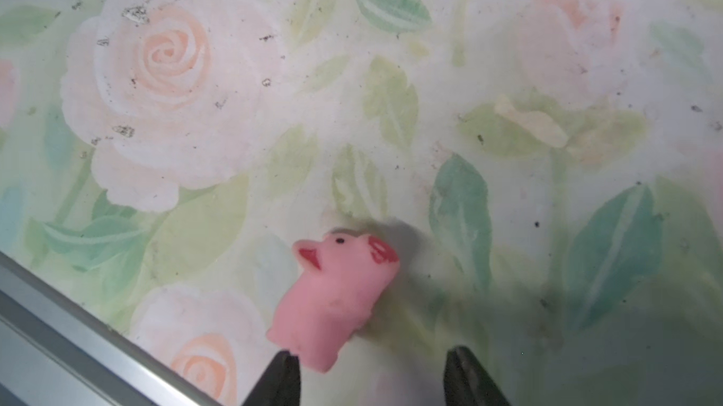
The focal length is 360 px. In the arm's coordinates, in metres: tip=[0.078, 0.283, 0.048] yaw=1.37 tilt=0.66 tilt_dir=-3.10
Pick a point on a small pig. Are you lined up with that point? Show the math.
Small pig: at (335, 294)
Going straight down, the gripper lands at: (383, 324)
Gap right in the image ≈ -0.013 m
Gap up in the image ≈ 0.014 m
Image right, in the arm's axes = (cos(yaw), sin(yaw)) = (cos(1.37), sin(1.37)) = (0.199, 0.980)
Image up, in the arm's axes = (-sin(yaw), cos(yaw)) = (-0.980, 0.199)
Move = gap right × image right + gap up × image up = -0.013 × (0.199, 0.980) + 0.014 × (-0.980, 0.199) = (-0.016, -0.010) m
New position = tip + move = (0.078, 0.283) + (-0.016, -0.010) = (0.062, 0.273) m
Distance to move = √((-0.016)² + (-0.010)²) = 0.019 m
Lined up (within 0.02 m)? 0.019 < 0.02, so yes
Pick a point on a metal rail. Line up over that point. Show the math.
Metal rail: at (14, 308)
Going straight down, the gripper lands at: (383, 324)
Gap right in the image ≈ -0.168 m
Gap up in the image ≈ -0.002 m
Image right, in the arm's axes = (cos(yaw), sin(yaw)) = (cos(1.37), sin(1.37)) = (0.199, 0.980)
Image up, in the arm's axes = (-sin(yaw), cos(yaw)) = (-0.980, 0.199)
Move = gap right × image right + gap up × image up = -0.168 × (0.199, 0.980) + (-0.002) × (-0.980, 0.199) = (-0.031, -0.165) m
New position = tip + move = (0.078, 0.283) + (-0.031, -0.165) = (0.047, 0.118) m
Distance to move = √((-0.031)² + (-0.165)²) = 0.168 m
Lined up before the move (within 0.02 m)? 0.168 ≥ 0.02, so no
